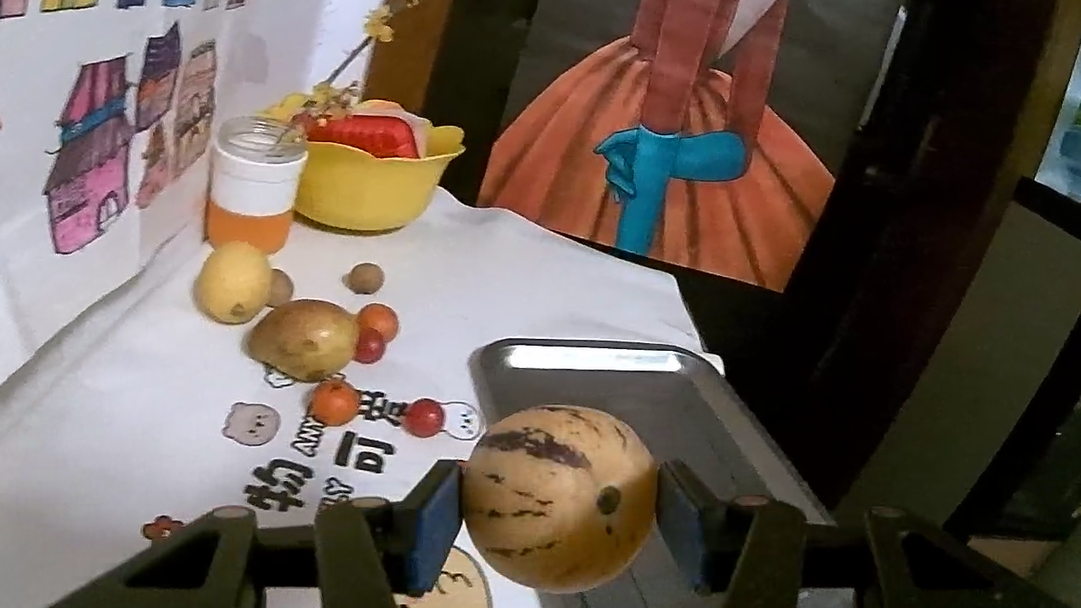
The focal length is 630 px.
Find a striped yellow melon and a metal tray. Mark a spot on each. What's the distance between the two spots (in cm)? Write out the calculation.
Striped yellow melon: at (560, 485), depth ≈ 13.6 cm
Metal tray: at (669, 393), depth ≈ 51.0 cm
Offset across the image ≈ 9.3 cm
Depth offset = 51.0 - 13.6 = 37.4 cm
Total distance = √(offset across the image² + depth offset²) = √(9.3² + 37.4²) = 38.5 cm
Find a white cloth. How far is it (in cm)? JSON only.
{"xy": [125, 444], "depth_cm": 28.5}
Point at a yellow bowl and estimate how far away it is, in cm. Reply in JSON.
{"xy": [347, 190], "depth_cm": 55.8}
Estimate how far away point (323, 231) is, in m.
0.597
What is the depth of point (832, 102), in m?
0.985
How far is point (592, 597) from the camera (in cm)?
31.1
